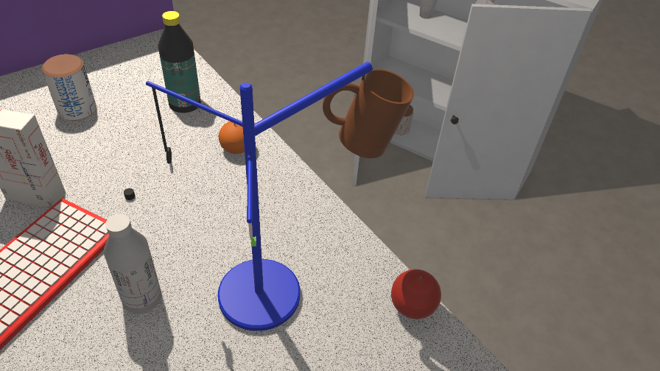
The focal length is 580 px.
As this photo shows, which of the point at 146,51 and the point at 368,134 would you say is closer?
the point at 368,134

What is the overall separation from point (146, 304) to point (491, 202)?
172.0 cm

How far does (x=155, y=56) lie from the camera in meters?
1.31

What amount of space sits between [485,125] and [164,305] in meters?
1.47

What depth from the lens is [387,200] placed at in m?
2.27

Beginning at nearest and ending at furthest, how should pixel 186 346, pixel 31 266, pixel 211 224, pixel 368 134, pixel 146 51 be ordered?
pixel 368 134 < pixel 186 346 < pixel 31 266 < pixel 211 224 < pixel 146 51

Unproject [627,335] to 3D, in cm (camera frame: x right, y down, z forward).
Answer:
(98.1, 49.3, 189.9)

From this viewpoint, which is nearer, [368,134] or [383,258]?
[368,134]

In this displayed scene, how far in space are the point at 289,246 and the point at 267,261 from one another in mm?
56

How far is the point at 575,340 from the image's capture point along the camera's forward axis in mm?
1875

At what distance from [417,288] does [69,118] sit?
2.485 ft

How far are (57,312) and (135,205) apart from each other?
0.22m

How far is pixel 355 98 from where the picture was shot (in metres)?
0.72

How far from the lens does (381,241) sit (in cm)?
96.4

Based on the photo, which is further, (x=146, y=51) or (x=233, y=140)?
(x=146, y=51)

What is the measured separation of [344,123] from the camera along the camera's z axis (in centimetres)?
75.0

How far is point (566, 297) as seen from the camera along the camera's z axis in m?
1.99

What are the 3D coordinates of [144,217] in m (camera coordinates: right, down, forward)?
(-0.314, 0.054, 0.975)

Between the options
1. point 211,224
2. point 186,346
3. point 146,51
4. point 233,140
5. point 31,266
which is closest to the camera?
point 186,346

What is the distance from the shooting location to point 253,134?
64.2 cm

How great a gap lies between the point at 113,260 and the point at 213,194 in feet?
0.93

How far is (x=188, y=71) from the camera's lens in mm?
1112

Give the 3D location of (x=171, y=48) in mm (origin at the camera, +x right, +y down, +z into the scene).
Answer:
(-293, -255, 1070)
